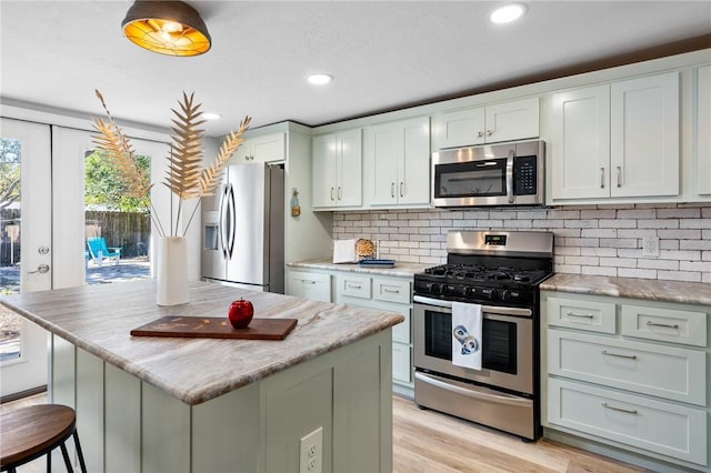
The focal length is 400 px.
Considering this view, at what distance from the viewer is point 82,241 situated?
3475 mm

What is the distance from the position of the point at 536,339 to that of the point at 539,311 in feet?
0.55

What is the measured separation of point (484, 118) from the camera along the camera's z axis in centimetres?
285

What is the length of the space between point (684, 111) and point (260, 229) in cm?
307

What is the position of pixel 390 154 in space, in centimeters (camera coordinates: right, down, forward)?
(29, -68, 336)

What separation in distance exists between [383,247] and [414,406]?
145 centimetres

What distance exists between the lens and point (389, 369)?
1.58 m

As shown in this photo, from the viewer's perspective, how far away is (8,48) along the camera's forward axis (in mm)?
2156

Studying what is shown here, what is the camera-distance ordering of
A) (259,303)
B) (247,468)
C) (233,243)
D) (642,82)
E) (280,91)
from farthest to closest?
(233,243), (280,91), (642,82), (259,303), (247,468)

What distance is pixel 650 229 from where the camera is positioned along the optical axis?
2545 millimetres

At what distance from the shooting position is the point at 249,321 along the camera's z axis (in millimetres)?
1376

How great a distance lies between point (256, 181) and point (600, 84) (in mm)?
2706

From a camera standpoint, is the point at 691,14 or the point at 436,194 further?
the point at 436,194

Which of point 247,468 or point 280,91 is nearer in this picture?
point 247,468

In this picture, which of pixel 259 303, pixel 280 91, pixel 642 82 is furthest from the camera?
pixel 280 91

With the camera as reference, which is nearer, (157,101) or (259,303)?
(259,303)

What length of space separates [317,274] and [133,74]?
1983mm

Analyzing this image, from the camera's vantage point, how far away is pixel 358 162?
3564mm

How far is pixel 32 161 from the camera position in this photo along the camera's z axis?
3.17 metres

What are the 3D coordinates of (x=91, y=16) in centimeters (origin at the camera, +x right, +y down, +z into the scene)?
(-121, -101, 183)

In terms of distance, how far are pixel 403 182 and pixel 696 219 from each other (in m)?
1.90

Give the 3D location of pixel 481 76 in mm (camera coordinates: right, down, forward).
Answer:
(835, -1063, 2652)

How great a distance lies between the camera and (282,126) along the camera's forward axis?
3.70 meters
